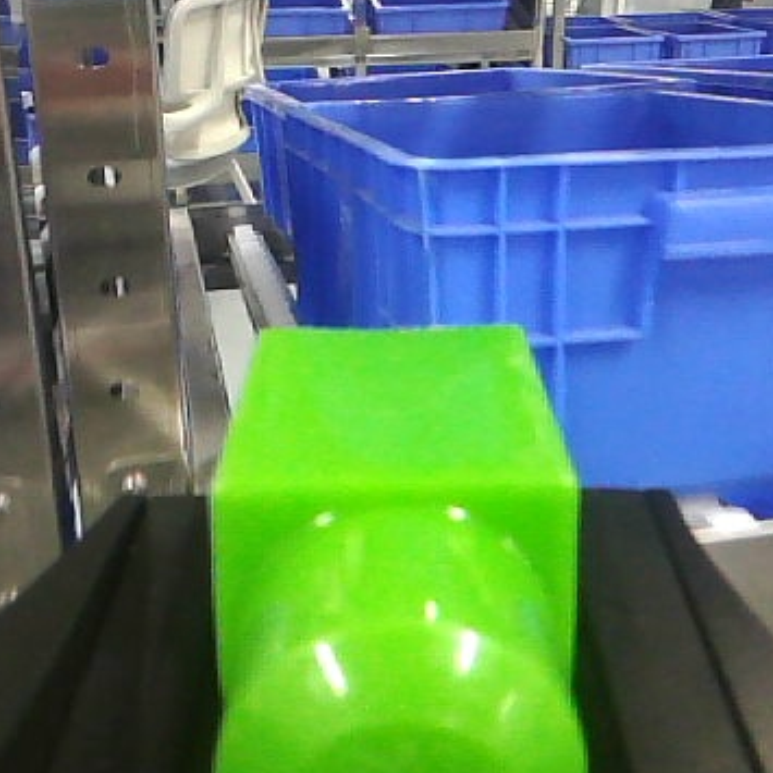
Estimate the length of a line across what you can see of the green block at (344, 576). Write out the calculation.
Actual span: about 3.1 cm
Endpoints: (214, 578), (578, 575)
Apparent span = sqrt((578 - 214)^2 + (578 - 575)^2) = 364 px
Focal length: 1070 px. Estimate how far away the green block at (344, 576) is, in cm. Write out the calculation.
Distance from the camera = focal length * actual span / apparent span = 1070 * 3.1 / 364 = 9.1 cm
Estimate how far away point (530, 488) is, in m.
0.090
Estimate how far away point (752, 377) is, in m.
0.488
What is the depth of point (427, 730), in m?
0.079
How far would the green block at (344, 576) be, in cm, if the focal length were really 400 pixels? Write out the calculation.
Distance from the camera = focal length * actual span / apparent span = 400 * 3.1 / 364 = 3.4 cm
